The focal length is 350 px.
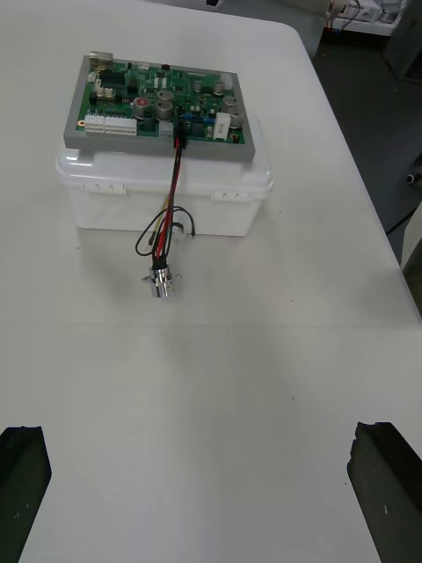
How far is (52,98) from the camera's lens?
594 millimetres

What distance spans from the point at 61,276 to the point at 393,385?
0.415 metres

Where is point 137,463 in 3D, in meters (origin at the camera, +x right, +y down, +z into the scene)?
(-0.065, 0.170, 0.318)

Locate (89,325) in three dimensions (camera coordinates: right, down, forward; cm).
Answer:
(-13.2, 5.1, 38.3)

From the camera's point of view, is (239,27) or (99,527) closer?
(99,527)

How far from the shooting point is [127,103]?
0.380m

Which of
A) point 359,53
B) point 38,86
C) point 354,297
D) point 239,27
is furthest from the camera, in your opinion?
point 359,53

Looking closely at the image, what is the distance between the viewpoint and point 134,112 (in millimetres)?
355

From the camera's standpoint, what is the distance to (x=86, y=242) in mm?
444

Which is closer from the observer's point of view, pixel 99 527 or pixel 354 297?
pixel 99 527

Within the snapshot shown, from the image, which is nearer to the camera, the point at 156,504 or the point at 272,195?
the point at 156,504

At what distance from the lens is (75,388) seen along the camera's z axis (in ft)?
1.132

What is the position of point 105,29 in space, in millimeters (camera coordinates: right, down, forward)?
(-230, -560, 760)

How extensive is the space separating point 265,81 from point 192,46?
0.637 ft

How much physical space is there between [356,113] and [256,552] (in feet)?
7.605

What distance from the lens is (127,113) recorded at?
1.206 ft

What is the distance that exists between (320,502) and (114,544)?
7.44 inches

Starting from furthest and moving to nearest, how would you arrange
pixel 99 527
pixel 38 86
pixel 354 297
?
pixel 38 86, pixel 354 297, pixel 99 527

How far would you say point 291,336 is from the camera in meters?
0.417

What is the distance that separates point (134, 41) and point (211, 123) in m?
0.546

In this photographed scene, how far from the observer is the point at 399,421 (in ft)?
1.249

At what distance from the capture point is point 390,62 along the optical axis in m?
2.485

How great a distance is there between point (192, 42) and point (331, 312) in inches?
28.33
